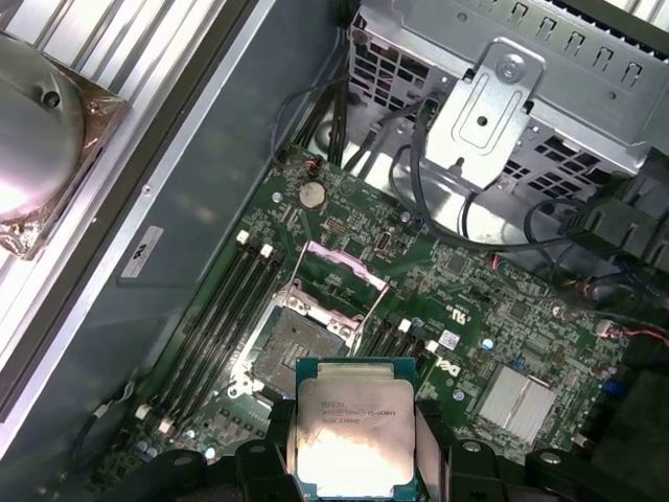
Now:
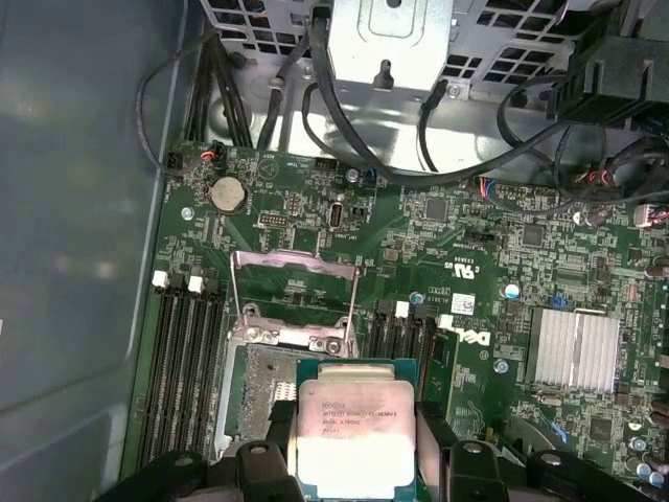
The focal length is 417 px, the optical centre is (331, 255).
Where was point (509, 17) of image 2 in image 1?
[557, 155]
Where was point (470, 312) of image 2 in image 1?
[452, 347]
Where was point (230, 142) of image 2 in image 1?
[326, 157]
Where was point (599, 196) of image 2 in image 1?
[577, 301]
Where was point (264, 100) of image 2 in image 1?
[362, 136]
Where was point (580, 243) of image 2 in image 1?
[551, 329]
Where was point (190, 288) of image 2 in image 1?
[262, 251]
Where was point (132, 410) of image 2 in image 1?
[182, 321]
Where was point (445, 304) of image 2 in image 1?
[436, 335]
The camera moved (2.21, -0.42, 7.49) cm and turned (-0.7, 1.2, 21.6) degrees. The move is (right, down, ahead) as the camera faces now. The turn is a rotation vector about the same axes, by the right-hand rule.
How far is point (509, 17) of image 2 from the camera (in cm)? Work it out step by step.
In image 1: (557, 155)
Lens distortion: small
Corrected for the turn = (557, 155) rotated by (0.7, -1.2, -21.6) degrees = (494, 76)
Disparity in y = 76 − 17 = 59 px
Pixels from centre = 76 − 255 = -179 px
Depth = (focal length × move down − pixels from centre × move ahead) / disparity = (417 × (-0.42) − (-179) × 7.49) / 59 = (-175.14 − (-1340.71)) / 59 = 1165.57 / 59 = 19.8 cm
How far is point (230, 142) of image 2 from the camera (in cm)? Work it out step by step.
In image 1: (326, 157)
Lens distortion: small
Corrected for the turn = (326, 157) rotated by (0.7, -1.2, -21.6) degrees = (281, 162)
Disparity in x = 281 − 230 = 51 px
Pixels from centre = 281 − 331 = -50 px
Depth = (focal length × move right − pixels from centre × move ahead) / disparity = (417 × 2.21 − (-50) × 7.49) / 51 = (921.57 − (-374.5)) / 51 = 1296.07 / 51 = 25.4 cm
